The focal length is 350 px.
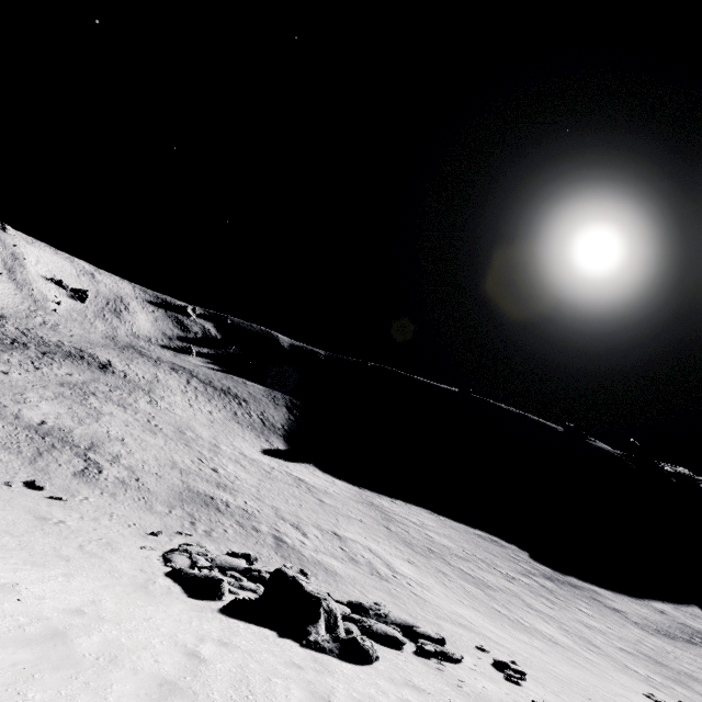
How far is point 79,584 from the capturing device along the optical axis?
780 cm

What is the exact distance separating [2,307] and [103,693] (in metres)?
75.7

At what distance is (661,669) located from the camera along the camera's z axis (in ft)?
76.6

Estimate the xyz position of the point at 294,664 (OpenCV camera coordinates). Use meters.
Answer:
(-1.12, 6.20, 6.95)

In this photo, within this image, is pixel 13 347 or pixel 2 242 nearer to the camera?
pixel 13 347

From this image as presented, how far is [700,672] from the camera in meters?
24.9

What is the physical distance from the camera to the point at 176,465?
26.5m

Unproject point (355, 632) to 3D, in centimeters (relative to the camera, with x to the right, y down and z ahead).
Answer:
(14, 812, 1013)

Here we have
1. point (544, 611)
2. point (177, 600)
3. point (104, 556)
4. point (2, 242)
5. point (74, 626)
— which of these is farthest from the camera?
point (2, 242)

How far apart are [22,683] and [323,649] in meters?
5.96

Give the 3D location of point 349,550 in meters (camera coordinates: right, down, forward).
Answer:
(-0.11, 13.02, 22.95)

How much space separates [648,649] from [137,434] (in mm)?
43360

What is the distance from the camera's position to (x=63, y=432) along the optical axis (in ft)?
80.0

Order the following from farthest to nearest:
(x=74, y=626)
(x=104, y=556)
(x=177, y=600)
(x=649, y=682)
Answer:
(x=649, y=682)
(x=104, y=556)
(x=177, y=600)
(x=74, y=626)

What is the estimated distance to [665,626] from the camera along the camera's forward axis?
3225cm

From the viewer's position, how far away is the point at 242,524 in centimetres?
2048

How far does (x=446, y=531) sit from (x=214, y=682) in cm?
3921

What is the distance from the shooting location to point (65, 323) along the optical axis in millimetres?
66188

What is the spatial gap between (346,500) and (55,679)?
116ft

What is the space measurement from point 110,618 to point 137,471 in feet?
62.3

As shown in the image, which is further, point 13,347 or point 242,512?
point 13,347

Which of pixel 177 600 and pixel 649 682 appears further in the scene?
pixel 649 682

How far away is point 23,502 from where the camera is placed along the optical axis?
13258mm
